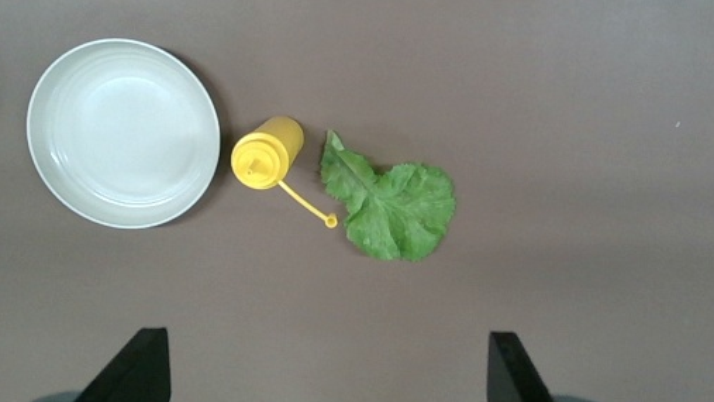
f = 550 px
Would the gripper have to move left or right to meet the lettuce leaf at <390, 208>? right
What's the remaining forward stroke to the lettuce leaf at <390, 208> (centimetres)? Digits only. 41
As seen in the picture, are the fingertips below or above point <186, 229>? below
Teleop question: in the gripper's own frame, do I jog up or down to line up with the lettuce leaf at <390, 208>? down
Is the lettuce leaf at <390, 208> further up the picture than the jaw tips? yes
